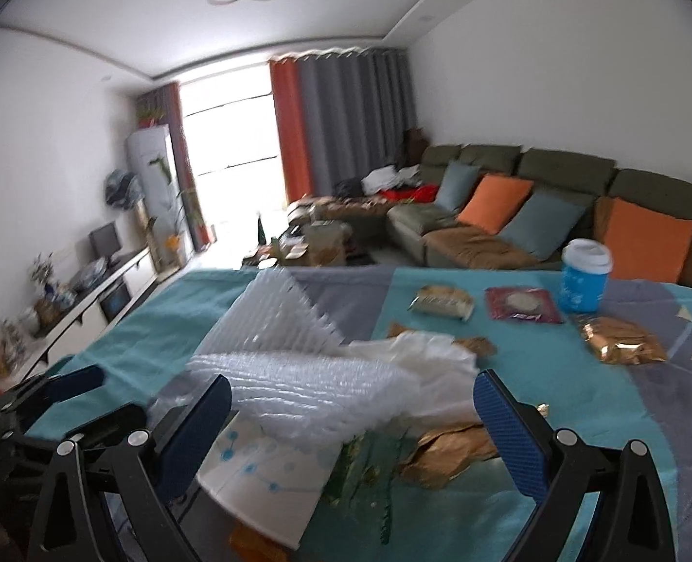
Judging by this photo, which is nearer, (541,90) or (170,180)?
(541,90)

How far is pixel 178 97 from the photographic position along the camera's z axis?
2.874m

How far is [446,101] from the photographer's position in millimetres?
2614

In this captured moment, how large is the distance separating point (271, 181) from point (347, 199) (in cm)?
156.0

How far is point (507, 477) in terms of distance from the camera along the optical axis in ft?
0.458

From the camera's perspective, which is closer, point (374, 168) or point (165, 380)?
point (165, 380)

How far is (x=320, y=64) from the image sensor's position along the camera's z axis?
3.040 metres

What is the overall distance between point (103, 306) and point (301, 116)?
3005 mm

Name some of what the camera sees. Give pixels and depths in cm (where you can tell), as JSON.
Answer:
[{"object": "white lid", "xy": [588, 255], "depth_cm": 25.4}, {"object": "gold wrapper", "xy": [446, 452]}]

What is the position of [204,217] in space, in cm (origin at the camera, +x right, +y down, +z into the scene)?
(-185.9, -85.1, 359.3)

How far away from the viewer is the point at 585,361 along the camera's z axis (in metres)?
0.207

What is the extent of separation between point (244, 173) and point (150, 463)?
13.603ft

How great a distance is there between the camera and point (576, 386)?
18.7 centimetres

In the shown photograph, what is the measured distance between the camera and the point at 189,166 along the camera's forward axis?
3.245 m

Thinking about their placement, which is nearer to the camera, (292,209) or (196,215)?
(292,209)

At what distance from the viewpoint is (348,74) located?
3.139m

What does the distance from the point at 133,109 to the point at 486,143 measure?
416.6 centimetres

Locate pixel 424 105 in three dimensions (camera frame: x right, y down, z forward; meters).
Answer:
(0.939, -2.138, 3.103)
